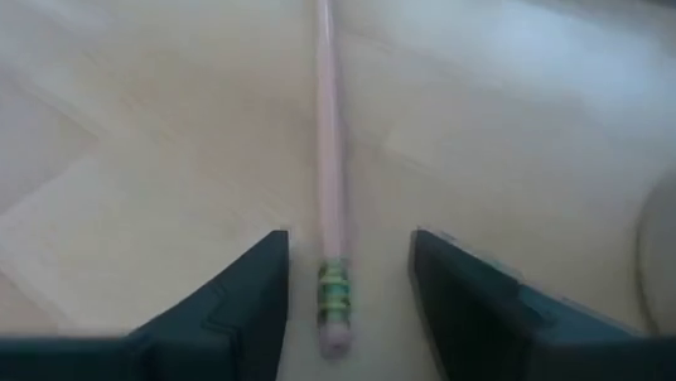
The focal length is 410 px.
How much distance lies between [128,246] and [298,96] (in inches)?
2.79

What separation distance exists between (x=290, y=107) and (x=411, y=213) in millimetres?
54

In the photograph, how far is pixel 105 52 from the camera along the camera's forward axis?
14.9 centimetres

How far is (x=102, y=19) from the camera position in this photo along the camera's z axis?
0.160 meters

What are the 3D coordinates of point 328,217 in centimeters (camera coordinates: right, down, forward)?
(-0.3, 0.7, 10.8)

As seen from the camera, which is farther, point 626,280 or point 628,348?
point 626,280

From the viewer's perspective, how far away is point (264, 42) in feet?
0.505

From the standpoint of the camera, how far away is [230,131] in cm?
12.8

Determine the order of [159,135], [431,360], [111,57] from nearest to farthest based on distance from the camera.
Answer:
[431,360] < [159,135] < [111,57]

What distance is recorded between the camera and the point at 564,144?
0.128 meters

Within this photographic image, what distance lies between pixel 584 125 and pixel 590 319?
88 mm

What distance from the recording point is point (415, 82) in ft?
0.468

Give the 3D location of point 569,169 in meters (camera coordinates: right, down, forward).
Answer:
(0.068, -0.006, 0.122)

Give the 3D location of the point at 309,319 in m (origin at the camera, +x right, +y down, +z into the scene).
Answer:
(-0.007, 0.031, 0.097)

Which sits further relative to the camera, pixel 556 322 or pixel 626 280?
pixel 626 280

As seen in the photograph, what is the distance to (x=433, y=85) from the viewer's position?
0.466 ft

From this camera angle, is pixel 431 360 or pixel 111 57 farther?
pixel 111 57

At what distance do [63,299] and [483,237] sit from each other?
10.7cm

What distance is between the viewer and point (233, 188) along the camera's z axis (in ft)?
0.380

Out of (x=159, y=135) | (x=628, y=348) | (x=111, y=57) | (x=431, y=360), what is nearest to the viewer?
(x=628, y=348)

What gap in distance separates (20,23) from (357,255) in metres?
0.168

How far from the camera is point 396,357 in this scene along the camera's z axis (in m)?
0.093

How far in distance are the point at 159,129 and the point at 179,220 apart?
0.118ft
